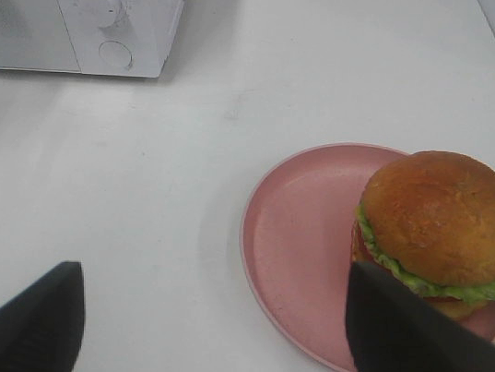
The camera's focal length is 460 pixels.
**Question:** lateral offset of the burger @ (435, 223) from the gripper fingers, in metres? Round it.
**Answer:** Best guess: 0.14 metres right.

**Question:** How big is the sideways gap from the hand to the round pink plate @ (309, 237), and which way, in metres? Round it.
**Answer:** Maybe 0.08 metres right.

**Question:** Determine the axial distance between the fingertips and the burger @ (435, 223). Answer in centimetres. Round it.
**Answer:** 15 centimetres in the pointing direction.

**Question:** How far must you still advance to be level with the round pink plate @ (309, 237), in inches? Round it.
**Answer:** It's 9 inches.

